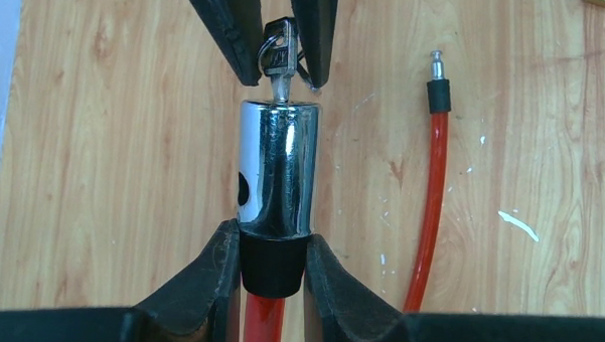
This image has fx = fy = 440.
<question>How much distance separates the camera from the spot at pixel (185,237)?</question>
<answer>43.3 cm.</answer>
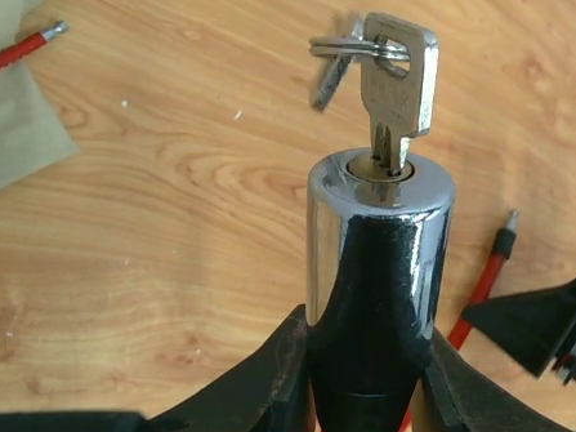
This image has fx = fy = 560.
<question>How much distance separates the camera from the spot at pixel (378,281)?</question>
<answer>9.5 cm.</answer>
